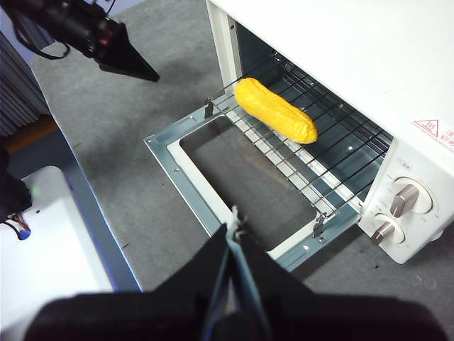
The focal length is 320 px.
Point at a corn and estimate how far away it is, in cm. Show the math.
Location: (260, 102)
Opposite edges: (237, 85), (315, 139)
Size in pixels = √((315 - 237)² + (139 - 85)²) = 95 px
Physical size ≈ 12.9 cm
Distance from the camera = focal length × physical size / size in pixels = 320 × 12.9 / 95 = 43.5 cm
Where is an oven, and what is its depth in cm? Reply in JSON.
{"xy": [353, 173], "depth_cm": 44.0}
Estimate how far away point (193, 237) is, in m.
0.448
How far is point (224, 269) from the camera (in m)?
0.100
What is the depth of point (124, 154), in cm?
54.1
